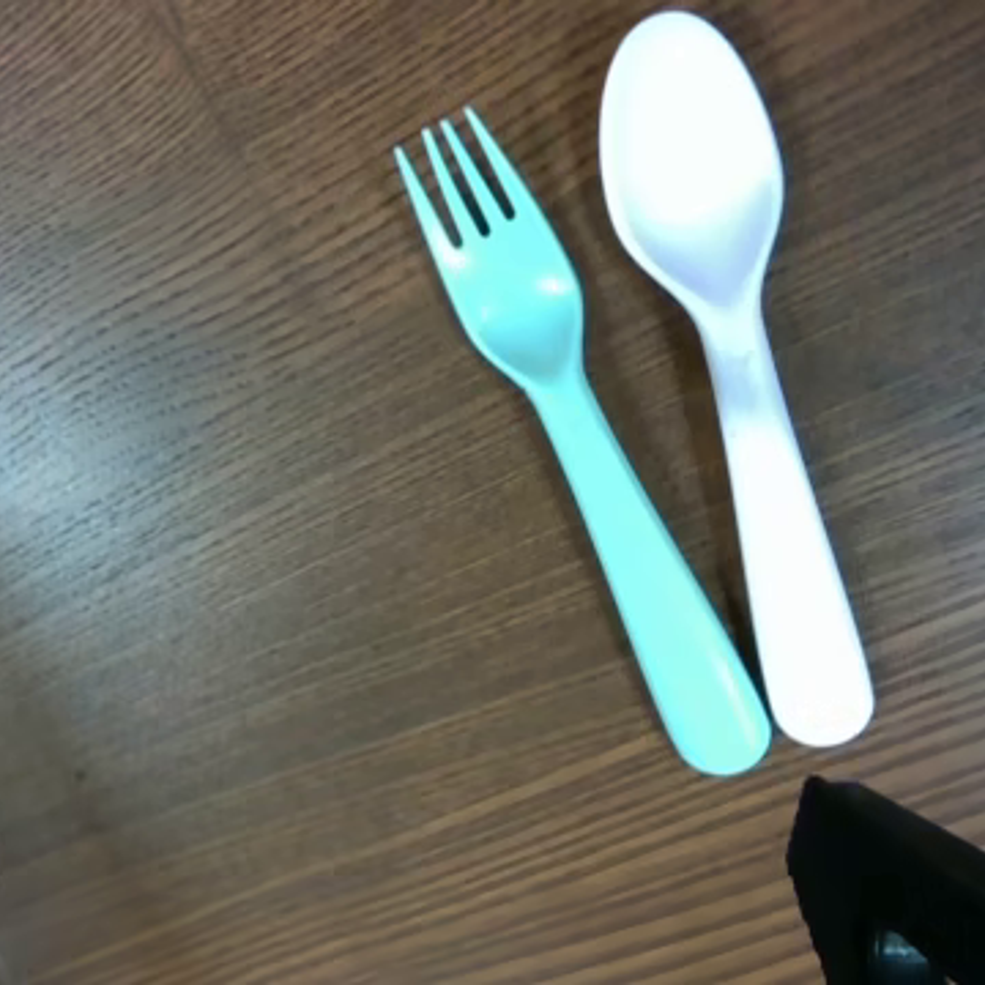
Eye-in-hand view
Prompt: If a wiper moved rightward across the whole photo, which would it pass later, the fork at 504,269 or the white spoon at 685,135?
Response: The white spoon

Prompt: Measuring how far the white spoon at 685,135 is from the fork at 504,269, with the tape's end hooked on the white spoon at 685,135, which way does the tape run across the photo: left or right?
Response: Left

